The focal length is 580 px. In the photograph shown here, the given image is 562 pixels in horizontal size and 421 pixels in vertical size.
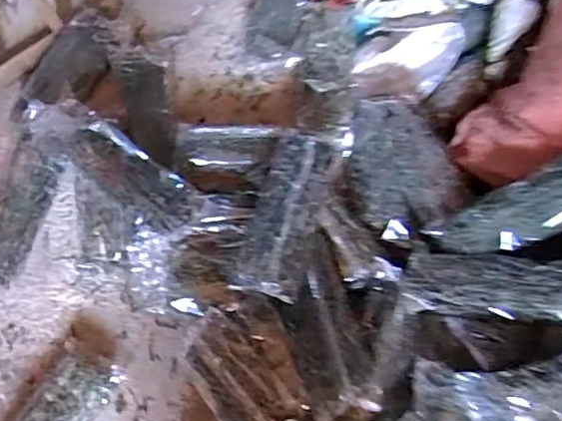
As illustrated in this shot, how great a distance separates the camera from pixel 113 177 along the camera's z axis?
793 millimetres

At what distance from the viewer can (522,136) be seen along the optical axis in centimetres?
73.8

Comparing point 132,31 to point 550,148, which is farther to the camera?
point 132,31

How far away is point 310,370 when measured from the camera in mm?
704

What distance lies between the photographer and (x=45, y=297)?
0.832 meters

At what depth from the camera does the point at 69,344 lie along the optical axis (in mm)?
792

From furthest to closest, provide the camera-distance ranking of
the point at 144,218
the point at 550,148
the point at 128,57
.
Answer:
the point at 128,57, the point at 144,218, the point at 550,148

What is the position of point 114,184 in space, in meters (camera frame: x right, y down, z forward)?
(-0.227, -0.036, 0.790)

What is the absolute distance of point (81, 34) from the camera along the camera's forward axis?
922 mm

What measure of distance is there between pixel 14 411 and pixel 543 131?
2.560 feet

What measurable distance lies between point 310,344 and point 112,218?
0.324 metres

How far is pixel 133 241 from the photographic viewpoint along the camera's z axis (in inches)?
32.29

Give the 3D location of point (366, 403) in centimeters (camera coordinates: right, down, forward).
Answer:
(10.3, 23.1, 69.1)

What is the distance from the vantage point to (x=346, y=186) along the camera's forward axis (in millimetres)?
897

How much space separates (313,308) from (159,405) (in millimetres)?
258

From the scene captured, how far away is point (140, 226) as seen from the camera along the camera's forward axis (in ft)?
2.611

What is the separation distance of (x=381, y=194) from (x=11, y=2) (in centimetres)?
69.7

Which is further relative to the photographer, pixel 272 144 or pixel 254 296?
pixel 272 144

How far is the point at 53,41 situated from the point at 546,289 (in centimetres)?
79.9

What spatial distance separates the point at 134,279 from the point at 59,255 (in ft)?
0.391

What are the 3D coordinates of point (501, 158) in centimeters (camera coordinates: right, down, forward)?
(29.4, -7.0, 77.2)

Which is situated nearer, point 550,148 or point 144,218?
point 550,148

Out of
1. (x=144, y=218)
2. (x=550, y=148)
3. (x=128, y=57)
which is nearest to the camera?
(x=550, y=148)
